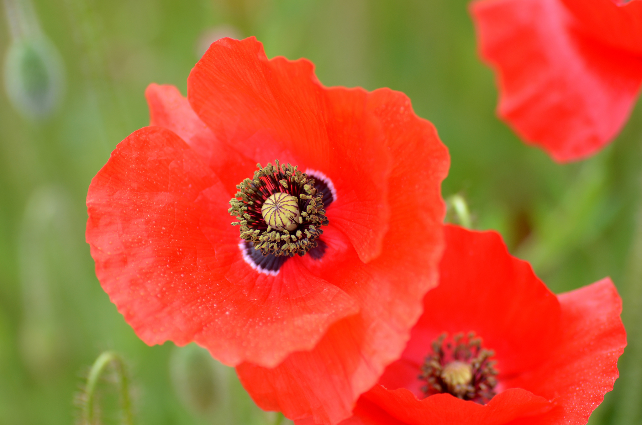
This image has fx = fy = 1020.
- camera depth of the flower bud near column 34, row 77: 255 mm
- real length of the ruffled red petal near column 194, row 260: 45 mm
- direct distance the ruffled red petal near column 194, row 260–the flower bud near column 34, row 77: 105 mm
